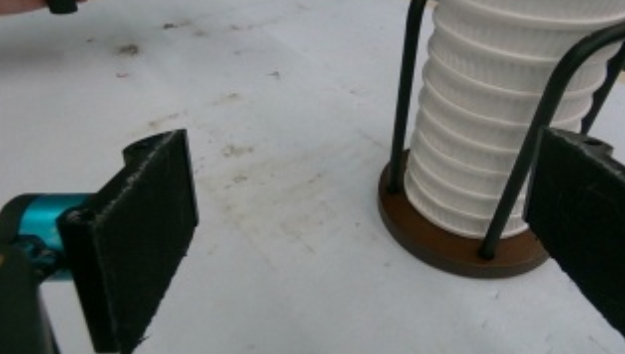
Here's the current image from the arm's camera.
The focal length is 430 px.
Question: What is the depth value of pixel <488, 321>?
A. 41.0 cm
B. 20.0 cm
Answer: B

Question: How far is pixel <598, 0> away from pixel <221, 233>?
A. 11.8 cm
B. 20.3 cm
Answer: B

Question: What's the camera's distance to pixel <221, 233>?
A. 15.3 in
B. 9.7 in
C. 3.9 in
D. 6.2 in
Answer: B

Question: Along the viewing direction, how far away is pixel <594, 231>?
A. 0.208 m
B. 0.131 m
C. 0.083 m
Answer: C

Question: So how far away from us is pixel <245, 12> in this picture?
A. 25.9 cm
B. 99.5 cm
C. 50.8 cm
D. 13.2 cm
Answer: C

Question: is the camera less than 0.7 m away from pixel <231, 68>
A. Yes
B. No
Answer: A

